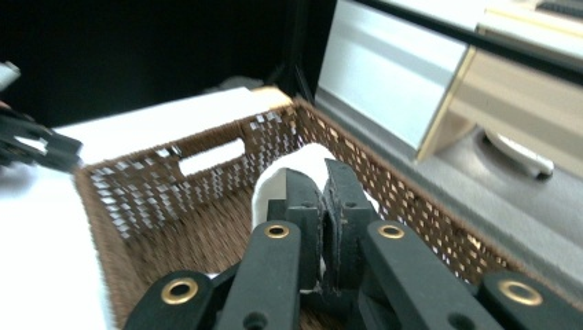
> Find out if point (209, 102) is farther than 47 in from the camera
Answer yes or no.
No.
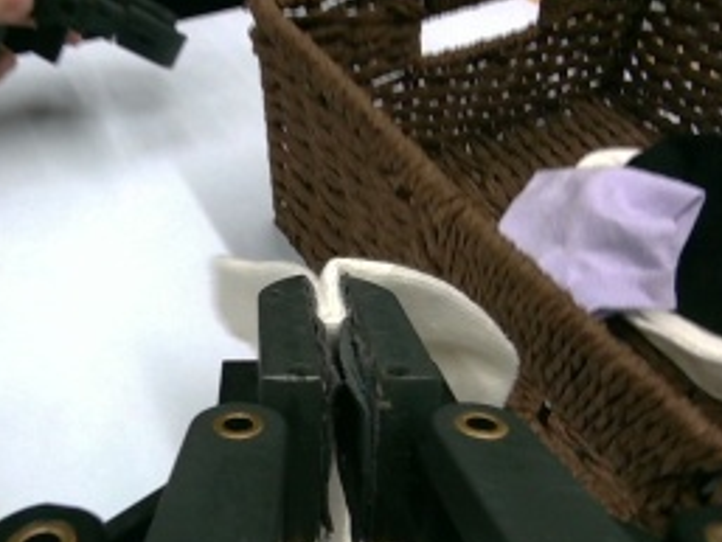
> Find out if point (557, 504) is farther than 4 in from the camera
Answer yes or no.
No.
